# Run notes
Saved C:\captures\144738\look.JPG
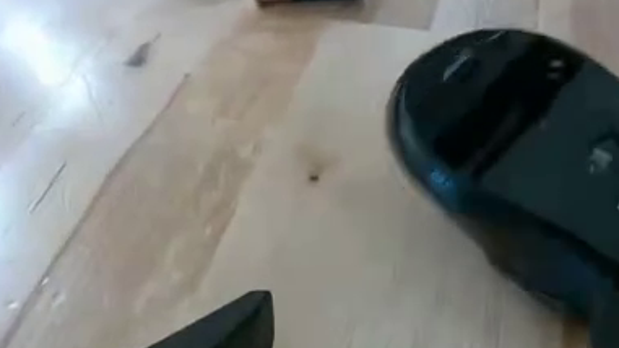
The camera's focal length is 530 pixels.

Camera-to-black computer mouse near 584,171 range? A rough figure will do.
12 cm.

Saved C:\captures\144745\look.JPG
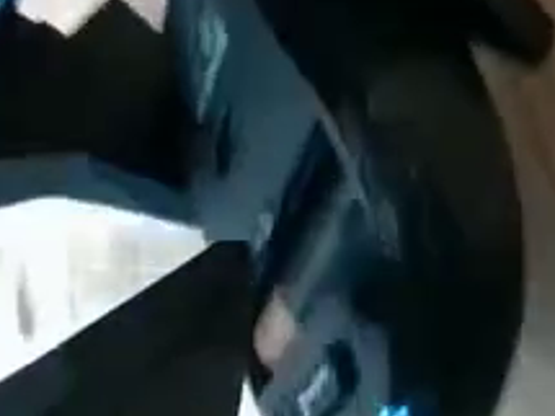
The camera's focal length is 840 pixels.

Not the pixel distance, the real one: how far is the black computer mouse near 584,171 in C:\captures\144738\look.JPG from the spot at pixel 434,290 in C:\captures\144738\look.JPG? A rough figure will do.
5 cm.

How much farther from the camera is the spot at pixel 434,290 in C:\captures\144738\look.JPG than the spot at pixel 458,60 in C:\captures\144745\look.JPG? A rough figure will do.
3 cm.

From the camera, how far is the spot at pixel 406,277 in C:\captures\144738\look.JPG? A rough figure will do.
15 cm.

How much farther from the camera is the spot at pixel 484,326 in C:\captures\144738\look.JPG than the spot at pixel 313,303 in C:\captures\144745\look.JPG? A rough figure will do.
3 cm.

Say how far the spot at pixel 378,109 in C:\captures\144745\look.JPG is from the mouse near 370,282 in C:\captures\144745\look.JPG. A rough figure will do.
2 cm.

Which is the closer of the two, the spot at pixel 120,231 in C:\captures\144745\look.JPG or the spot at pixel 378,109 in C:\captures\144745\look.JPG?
The spot at pixel 378,109 in C:\captures\144745\look.JPG.

